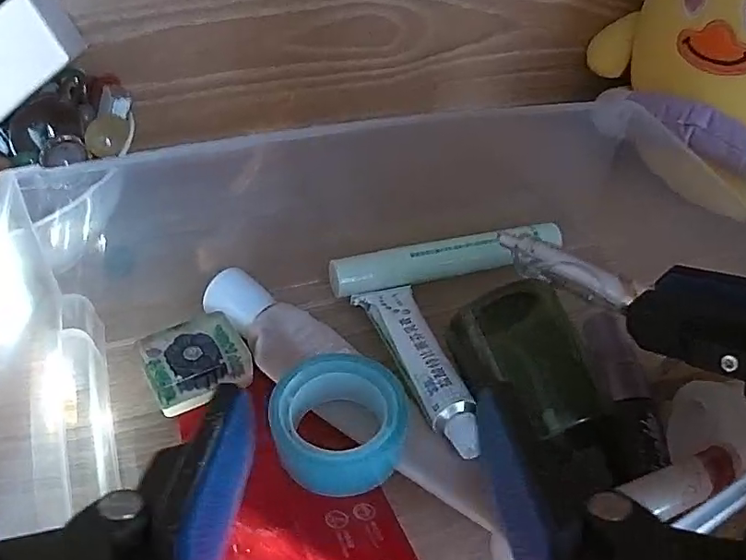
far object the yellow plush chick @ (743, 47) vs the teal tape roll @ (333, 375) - the yellow plush chick
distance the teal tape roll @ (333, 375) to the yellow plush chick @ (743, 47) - 25.4 centimetres
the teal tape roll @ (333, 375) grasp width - 3.8 centimetres
